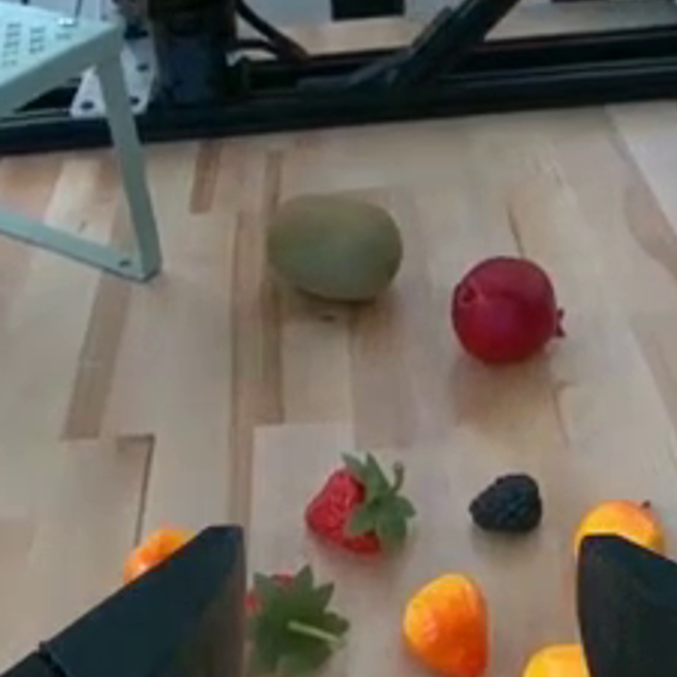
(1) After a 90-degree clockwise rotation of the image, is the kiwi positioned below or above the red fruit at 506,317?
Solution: above
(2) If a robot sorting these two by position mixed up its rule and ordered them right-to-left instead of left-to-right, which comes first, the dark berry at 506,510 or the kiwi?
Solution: the dark berry
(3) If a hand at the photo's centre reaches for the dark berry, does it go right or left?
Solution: right
